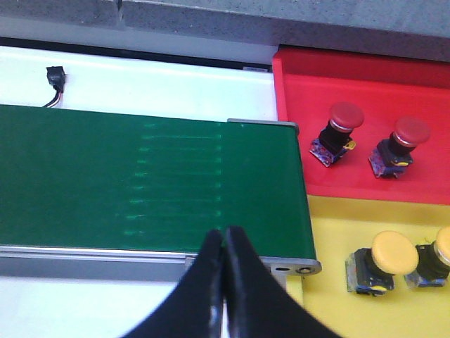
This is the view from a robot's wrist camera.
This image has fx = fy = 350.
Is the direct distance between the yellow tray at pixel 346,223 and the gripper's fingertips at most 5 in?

no

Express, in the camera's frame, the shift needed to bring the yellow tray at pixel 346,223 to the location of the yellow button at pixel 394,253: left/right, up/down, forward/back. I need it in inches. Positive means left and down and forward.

[-0.2, 0.3, -3.9]

